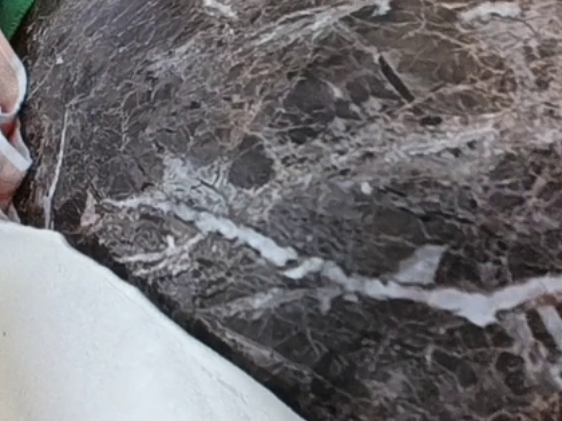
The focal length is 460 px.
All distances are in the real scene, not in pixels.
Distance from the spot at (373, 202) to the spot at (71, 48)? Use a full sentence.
The segment joining the spot at (71, 48) and the spot at (373, 202) has a length of 191 mm.

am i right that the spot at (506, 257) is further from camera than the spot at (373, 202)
no

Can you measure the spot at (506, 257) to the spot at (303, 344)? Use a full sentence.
The distance of the spot at (506, 257) from the spot at (303, 344) is about 57 mm.

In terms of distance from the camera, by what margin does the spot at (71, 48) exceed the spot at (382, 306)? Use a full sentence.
The extra depth of the spot at (71, 48) over the spot at (382, 306) is 111 mm.

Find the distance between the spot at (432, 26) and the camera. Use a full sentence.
Looking through the camera, the spot at (432, 26) is about 111 mm away.

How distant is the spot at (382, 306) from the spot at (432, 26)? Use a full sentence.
Measured point to point, the spot at (432, 26) and the spot at (382, 306) are 74 mm apart.

